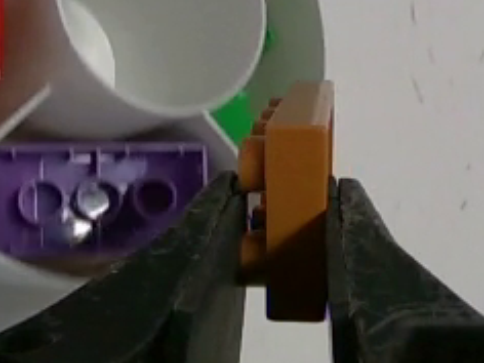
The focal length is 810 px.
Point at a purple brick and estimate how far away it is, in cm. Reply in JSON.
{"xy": [25, 193], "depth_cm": 23.0}
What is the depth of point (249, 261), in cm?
10.1
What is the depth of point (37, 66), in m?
0.205
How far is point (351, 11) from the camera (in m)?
0.418
